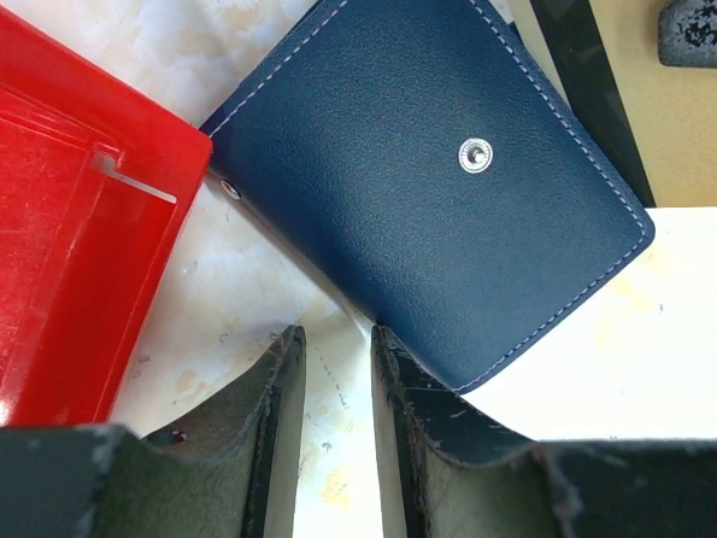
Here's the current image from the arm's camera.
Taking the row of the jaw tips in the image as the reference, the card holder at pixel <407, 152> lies above it.
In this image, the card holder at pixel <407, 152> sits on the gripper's right.
